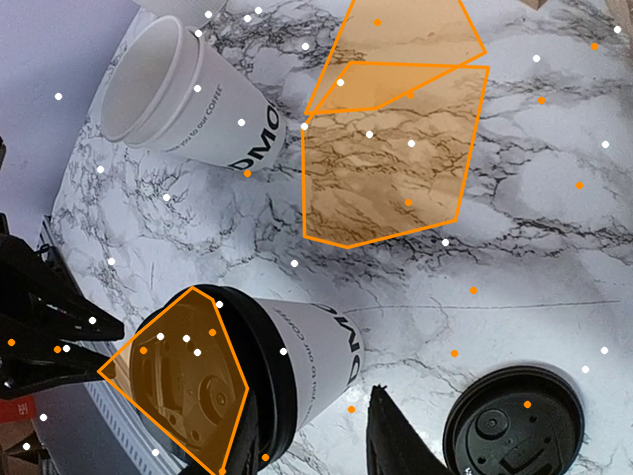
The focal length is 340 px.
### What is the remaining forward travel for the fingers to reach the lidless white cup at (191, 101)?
13.1cm

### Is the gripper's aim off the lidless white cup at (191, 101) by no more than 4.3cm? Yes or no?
no

